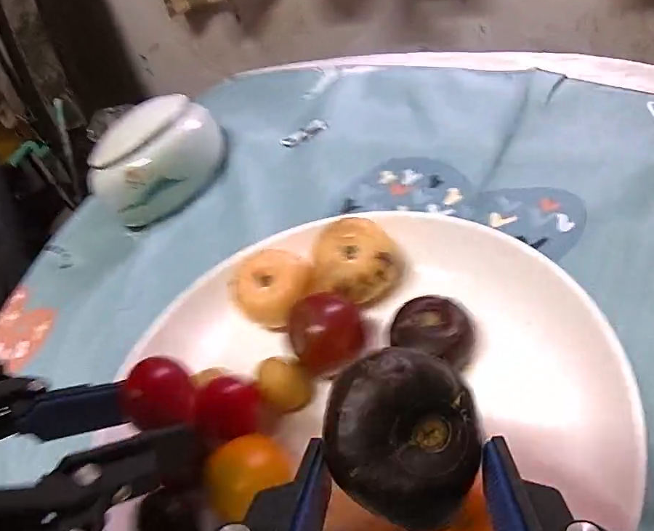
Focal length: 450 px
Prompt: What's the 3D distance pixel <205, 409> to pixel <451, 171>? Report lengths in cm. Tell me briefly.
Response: Straight-line distance, pixel <205, 409> to pixel <451, 171>: 22.3 cm.

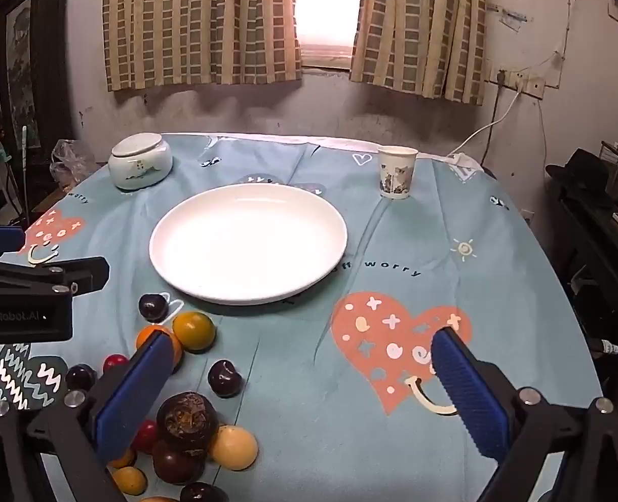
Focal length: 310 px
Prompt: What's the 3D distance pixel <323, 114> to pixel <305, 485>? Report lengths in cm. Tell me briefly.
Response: Straight-line distance, pixel <323, 114> to pixel <305, 485>: 116.3 cm.

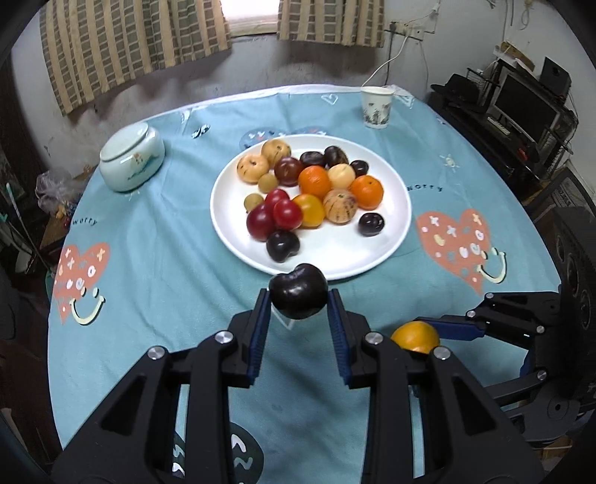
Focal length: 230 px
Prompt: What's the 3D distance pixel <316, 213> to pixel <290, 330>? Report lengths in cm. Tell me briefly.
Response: Straight-line distance, pixel <316, 213> to pixel <290, 330>: 12.9 cm.

